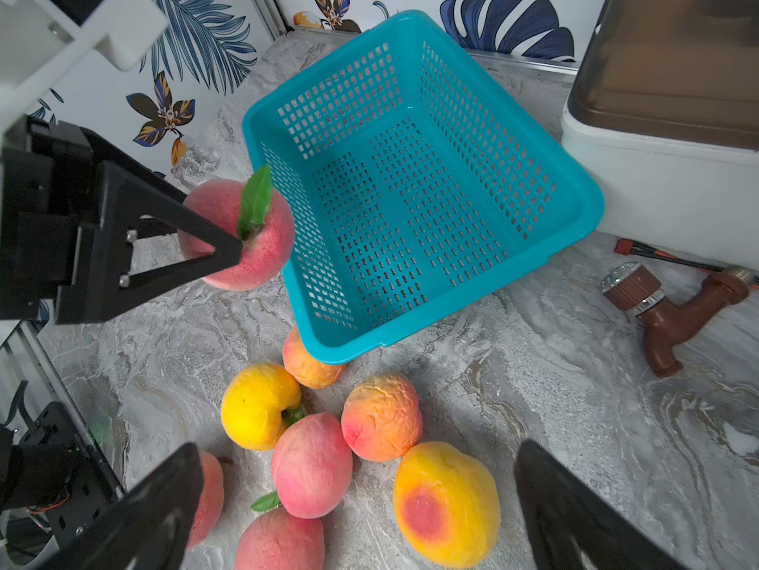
If you had to nudge the brown tap fitting into the gripper's reach, which direction, right or left, in the camera frame would you nudge it?
left
Sliding the camera sideways to get the brown tap fitting out of the shot quickest, which way should it move, left or right?
left
